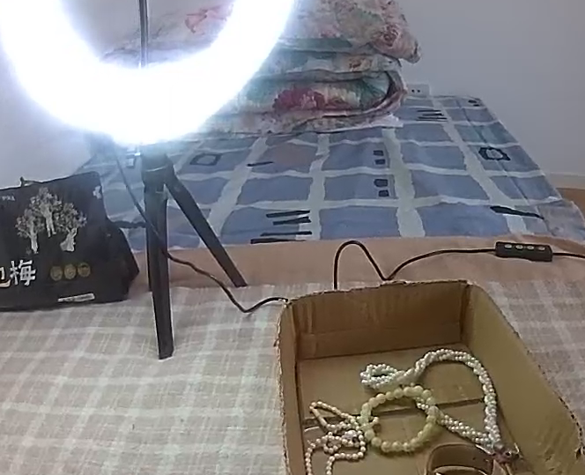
<question>Please tell me the depth of the black printed bag at (38, 241) as seen from the camera.
a: 291 millimeters
b: 594 millimeters</question>
<answer>b</answer>
<question>Compute the depth of pixel (579, 183) in camera coordinates.
a: 1692 millimeters
b: 3175 millimeters
c: 902 millimeters</question>
<answer>a</answer>
<question>In this picture, how far from the camera is pixel (480, 319)?
a: 436 millimeters
b: 164 millimeters
c: 100 millimeters
d: 267 millimeters</question>
<answer>a</answer>
<question>Where along the depth axis is pixel (306, 171), counting from the camera?
a: 2607 millimeters
b: 4196 millimeters
c: 1620 millimeters
d: 1007 millimeters</question>
<answer>d</answer>
<question>Please determine whether the shallow cardboard box at (558, 417) is closer to the camera than pixel (248, 203).
a: No
b: Yes</question>
<answer>b</answer>
<question>Taking 700 millimeters as the threshold, is pixel (488, 67) beyond it from the camera?
a: No
b: Yes</question>
<answer>b</answer>
<question>Looking from the camera, how much further away is pixel (437, 23) than pixel (304, 242)?
a: 479 millimeters
b: 1556 millimeters
c: 863 millimeters
d: 266 millimeters</question>
<answer>c</answer>
<question>What is the true 3D distance from pixel (480, 319) to the black printed bag at (38, 241)?
a: 891 millimeters
b: 493 millimeters</question>
<answer>b</answer>
